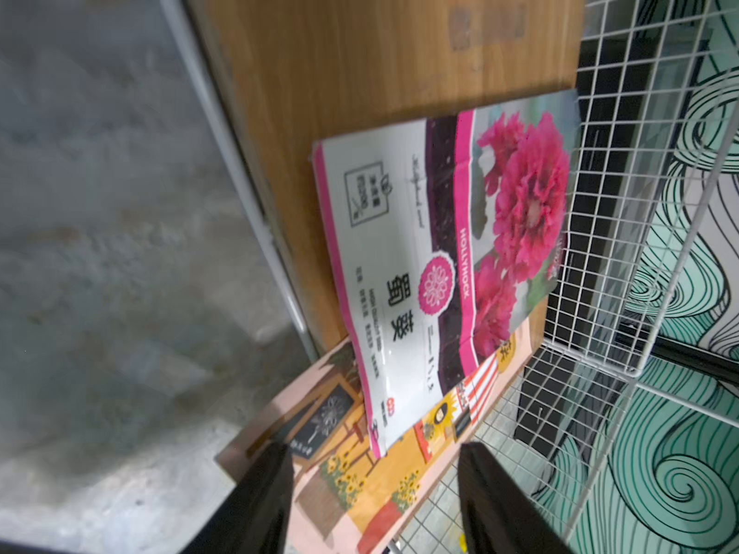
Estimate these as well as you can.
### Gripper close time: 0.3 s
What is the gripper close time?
0.3 s

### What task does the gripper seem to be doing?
It seems to be picking up or placing a flat, printed packet near a wire rack.

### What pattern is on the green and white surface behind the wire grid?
Swirling black spiral lines

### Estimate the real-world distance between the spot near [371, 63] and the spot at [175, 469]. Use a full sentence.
In the real scene, the spot near [371, 63] and the spot at [175, 469] are separated by 0.13 m, point to point.

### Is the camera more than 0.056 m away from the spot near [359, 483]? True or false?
true

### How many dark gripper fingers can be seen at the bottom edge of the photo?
Two gripper fingers can be seen.

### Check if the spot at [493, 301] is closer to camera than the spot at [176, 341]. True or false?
false

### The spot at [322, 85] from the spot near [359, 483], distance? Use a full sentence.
The vector from the spot at [322, 85] to the spot near [359, 483] has a length of 0.14 m.

